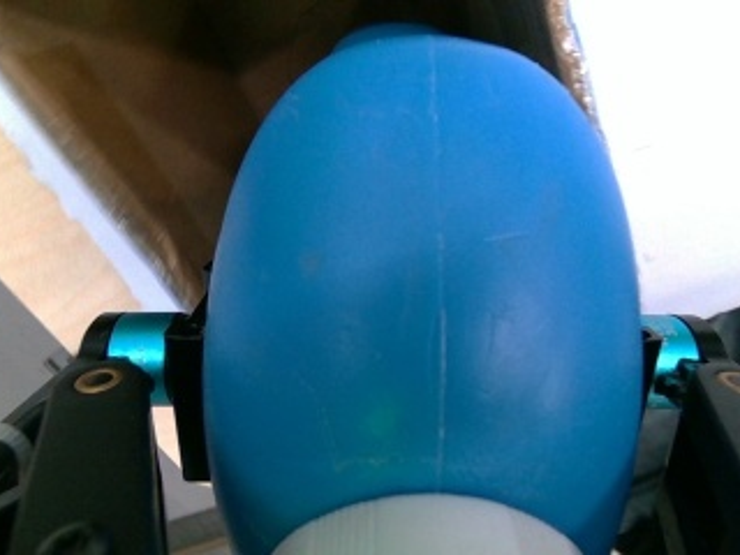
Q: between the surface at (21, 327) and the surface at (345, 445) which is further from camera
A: the surface at (21, 327)
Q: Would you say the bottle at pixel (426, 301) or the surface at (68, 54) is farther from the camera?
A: the surface at (68, 54)
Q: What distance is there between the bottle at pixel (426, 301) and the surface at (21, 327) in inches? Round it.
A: 56 in
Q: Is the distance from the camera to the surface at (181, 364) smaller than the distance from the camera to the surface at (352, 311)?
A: no
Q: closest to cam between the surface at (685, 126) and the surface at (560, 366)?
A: the surface at (560, 366)
